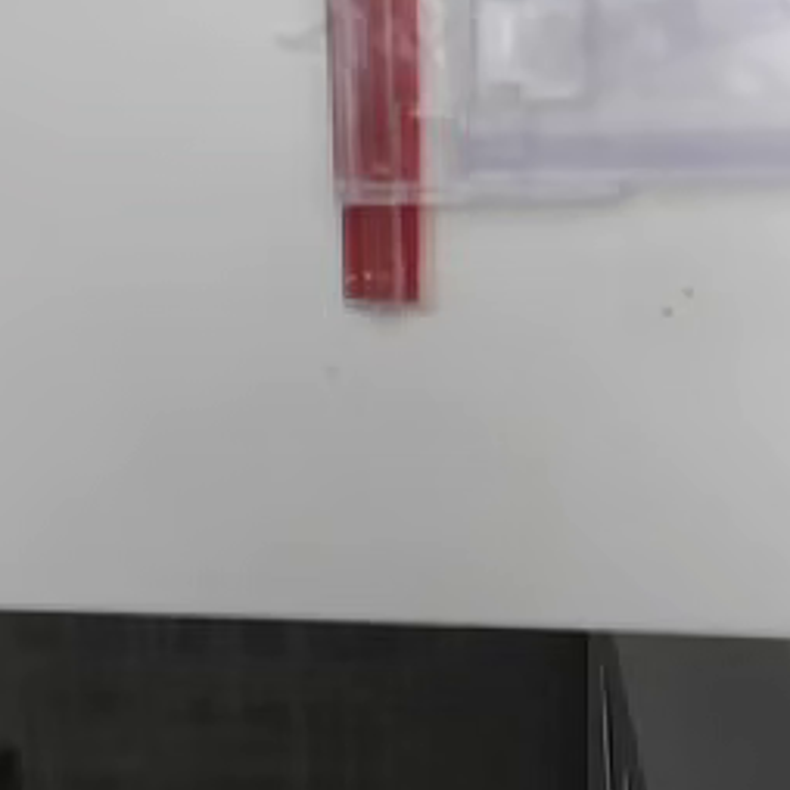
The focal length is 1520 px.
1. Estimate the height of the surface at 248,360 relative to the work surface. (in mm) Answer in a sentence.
It's 0 millimetres up.
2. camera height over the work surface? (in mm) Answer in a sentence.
It's 197 millimetres up.
